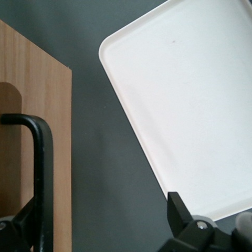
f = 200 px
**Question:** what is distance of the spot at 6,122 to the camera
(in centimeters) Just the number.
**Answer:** 13.6

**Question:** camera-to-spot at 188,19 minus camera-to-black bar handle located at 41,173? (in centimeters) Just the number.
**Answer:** 25.0

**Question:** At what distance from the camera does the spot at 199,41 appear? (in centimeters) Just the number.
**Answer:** 36.7

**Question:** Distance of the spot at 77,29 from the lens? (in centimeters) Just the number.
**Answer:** 41.6

